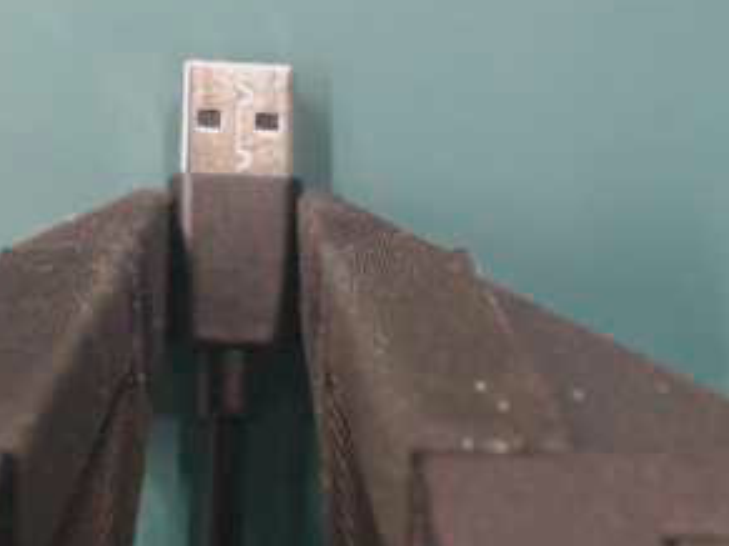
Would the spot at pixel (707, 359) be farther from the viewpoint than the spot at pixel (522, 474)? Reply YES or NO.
YES
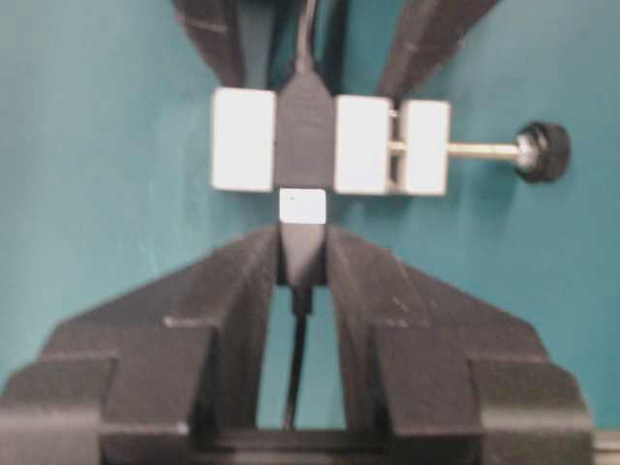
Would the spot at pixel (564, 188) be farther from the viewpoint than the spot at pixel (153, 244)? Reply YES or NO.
YES
